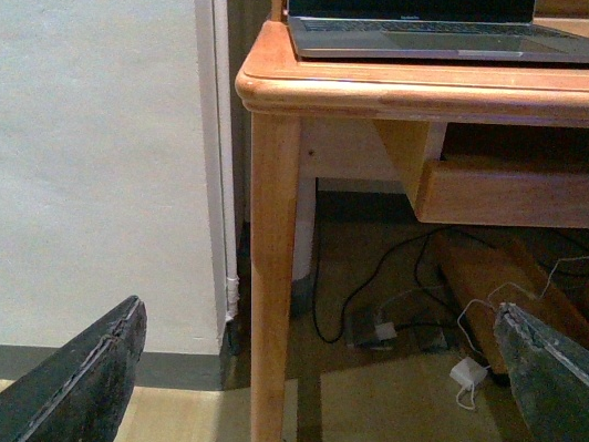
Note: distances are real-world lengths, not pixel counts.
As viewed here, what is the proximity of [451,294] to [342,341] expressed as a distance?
1.172 ft

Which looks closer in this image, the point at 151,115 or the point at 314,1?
the point at 314,1

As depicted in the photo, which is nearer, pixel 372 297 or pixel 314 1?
pixel 314 1

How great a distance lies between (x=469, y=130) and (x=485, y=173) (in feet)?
0.195

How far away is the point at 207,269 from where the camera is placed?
78.9 centimetres

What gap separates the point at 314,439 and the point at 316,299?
398mm

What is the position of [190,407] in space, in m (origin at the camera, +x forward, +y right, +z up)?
(0.899, -0.213, -0.383)

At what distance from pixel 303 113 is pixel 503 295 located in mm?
940

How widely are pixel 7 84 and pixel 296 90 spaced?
20.50 inches

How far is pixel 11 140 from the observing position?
65.4 centimetres

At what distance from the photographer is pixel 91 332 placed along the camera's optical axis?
0.270ft

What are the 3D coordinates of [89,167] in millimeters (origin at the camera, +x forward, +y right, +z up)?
(680, -321, 83)

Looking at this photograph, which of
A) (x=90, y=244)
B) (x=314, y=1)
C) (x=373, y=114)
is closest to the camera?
(x=373, y=114)

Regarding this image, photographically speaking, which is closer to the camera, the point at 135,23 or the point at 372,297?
the point at 135,23

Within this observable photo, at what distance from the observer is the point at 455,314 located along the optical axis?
1.145m

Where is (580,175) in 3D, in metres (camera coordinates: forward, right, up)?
(0.320, 0.205, 0.033)

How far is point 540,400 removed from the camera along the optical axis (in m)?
0.087

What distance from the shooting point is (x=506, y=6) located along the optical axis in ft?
1.875

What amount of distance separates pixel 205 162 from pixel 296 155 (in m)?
0.370

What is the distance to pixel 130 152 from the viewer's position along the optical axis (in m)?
0.670

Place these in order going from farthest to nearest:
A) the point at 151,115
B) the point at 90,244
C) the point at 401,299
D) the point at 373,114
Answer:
the point at 401,299 > the point at 90,244 > the point at 151,115 > the point at 373,114

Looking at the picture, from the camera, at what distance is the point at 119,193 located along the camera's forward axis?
70.5 centimetres

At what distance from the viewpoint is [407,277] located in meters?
1.278
